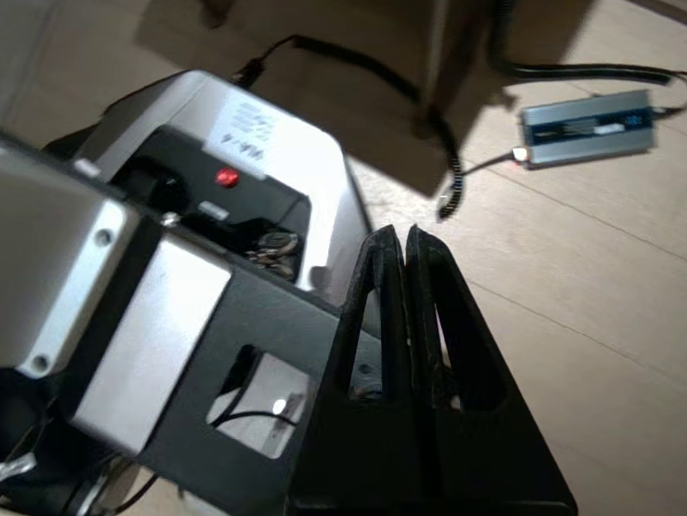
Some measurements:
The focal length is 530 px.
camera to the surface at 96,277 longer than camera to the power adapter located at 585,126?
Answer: No.
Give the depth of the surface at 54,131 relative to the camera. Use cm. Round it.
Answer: Around 118 centimetres.
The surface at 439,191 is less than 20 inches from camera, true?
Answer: No.
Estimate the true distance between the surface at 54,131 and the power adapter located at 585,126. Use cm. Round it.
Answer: Around 111 centimetres.
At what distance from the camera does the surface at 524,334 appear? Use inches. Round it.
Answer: Around 42 inches.
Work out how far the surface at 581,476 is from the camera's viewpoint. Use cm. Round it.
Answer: Around 107 centimetres.
